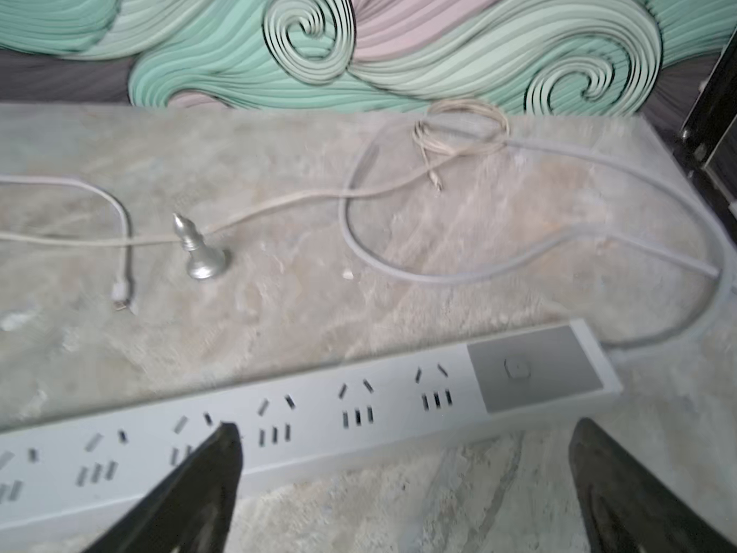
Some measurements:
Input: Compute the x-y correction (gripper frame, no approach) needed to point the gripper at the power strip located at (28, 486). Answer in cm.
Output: left by 17.8 cm and down by 9.1 cm
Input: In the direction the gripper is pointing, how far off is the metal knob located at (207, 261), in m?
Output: roughly 0.187 m
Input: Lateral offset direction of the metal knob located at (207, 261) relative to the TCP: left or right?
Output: left
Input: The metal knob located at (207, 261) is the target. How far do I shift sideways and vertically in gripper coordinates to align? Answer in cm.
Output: left by 15.5 cm and down by 6.2 cm
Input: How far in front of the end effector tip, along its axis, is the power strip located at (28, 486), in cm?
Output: roughly 4.1 cm
